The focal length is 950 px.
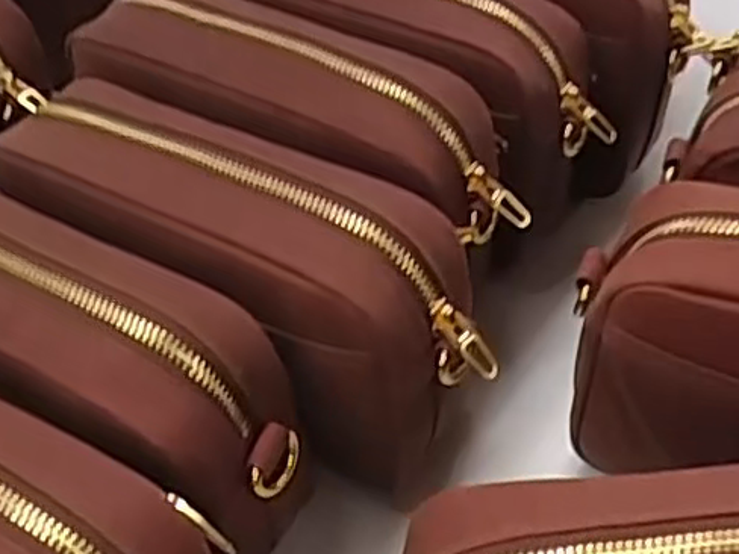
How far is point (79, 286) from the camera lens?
29.9 centimetres

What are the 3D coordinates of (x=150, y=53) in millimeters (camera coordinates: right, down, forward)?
(-91, -93, 400)

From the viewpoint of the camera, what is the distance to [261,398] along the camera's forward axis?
30.3 cm

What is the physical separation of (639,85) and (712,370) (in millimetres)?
183

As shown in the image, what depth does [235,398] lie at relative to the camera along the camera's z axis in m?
0.295

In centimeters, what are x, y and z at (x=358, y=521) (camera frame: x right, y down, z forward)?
(-0.4, 9.8, 38.0)

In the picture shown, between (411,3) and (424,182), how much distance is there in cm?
10.0

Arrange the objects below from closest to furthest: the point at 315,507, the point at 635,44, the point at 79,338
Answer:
the point at 79,338 → the point at 315,507 → the point at 635,44

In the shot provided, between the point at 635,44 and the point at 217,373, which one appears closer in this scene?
the point at 217,373

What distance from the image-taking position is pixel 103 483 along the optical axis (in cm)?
25.9

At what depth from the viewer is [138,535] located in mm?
254

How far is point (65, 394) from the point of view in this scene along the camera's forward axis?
284mm

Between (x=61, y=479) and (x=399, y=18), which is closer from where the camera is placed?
(x=61, y=479)

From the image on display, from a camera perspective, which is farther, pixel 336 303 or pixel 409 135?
pixel 409 135

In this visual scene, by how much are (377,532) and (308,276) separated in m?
0.128

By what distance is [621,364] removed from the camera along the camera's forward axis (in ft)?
1.036

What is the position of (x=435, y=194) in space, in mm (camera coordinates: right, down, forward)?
(25, -31, 353)

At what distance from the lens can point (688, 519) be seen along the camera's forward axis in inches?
9.10

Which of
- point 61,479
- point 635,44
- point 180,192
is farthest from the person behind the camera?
point 635,44

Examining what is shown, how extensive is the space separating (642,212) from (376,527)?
16.3cm

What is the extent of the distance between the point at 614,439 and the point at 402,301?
100 millimetres

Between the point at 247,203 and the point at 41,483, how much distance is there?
0.114 meters

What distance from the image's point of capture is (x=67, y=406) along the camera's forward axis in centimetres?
28.4
